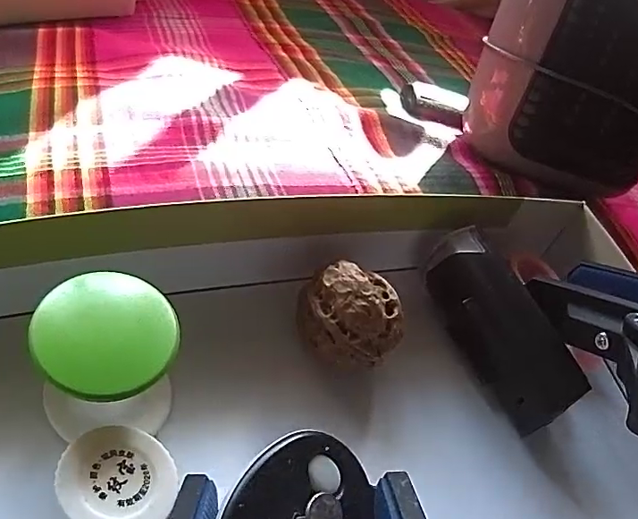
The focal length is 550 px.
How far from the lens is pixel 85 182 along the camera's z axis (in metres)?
0.18

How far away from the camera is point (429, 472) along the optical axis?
14.2 centimetres

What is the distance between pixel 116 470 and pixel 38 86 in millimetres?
187

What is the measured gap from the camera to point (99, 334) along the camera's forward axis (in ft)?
0.36

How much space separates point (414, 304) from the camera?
0.18m

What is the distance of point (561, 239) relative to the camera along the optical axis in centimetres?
21.4

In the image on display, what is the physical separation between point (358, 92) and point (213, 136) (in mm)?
100

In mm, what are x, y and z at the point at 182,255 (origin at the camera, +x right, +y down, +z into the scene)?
(-37, -2, 148)

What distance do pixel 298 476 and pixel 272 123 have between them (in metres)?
0.17

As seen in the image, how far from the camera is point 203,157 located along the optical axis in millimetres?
209

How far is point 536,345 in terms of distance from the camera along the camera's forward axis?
15.3cm

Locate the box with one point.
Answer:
(634, 502)

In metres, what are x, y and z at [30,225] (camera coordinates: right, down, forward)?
(-0.069, -0.010, 0.121)

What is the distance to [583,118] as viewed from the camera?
241 mm

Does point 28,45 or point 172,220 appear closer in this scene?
point 172,220

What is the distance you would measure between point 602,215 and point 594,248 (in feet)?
0.32

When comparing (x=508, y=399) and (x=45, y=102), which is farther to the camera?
(x=45, y=102)
